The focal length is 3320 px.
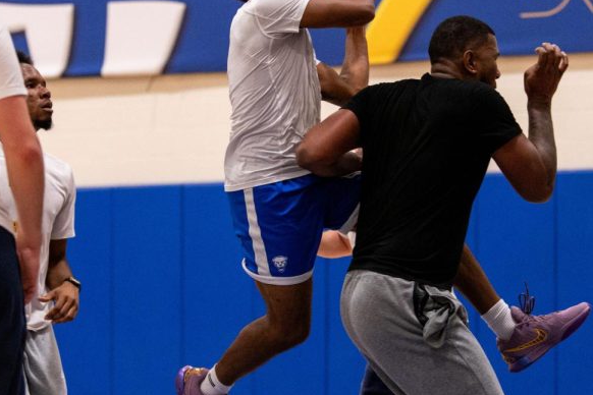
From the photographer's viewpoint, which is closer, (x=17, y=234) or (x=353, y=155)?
(x=17, y=234)

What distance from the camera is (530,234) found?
22.7 meters

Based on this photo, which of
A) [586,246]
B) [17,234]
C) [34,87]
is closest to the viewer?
[17,234]

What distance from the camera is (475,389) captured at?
32.0 feet

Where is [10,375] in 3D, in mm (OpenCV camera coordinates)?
(-641, 399, 7439)

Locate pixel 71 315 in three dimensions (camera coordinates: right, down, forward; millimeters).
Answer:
(-687, 360, 10135)

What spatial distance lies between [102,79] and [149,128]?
599 millimetres

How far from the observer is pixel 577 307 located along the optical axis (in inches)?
455

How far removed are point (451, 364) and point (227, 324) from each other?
1421cm

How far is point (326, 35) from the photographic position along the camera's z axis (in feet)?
77.2

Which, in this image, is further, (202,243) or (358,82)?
(202,243)

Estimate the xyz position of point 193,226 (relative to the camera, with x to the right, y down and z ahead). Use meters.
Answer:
(-0.75, 0.21, 24.08)

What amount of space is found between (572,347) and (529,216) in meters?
0.96

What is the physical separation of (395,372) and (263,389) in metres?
13.9

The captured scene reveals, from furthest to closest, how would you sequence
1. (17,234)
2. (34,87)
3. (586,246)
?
(586,246) → (34,87) → (17,234)

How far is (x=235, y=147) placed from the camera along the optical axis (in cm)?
1116

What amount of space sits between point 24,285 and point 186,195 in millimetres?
16238

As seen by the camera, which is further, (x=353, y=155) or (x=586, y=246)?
(x=586, y=246)

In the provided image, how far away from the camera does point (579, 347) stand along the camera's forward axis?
22458 millimetres

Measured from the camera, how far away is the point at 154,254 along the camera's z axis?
24.4 meters

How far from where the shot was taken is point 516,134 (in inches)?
391

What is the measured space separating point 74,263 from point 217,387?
13202 millimetres

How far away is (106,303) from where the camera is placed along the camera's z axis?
24.6 meters
